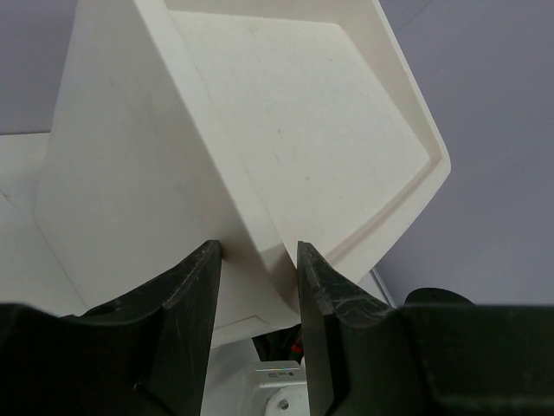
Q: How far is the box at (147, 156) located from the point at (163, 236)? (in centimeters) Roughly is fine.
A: 4 cm or so.
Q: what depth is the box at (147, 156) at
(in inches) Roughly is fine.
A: Somewhere near 6 in.
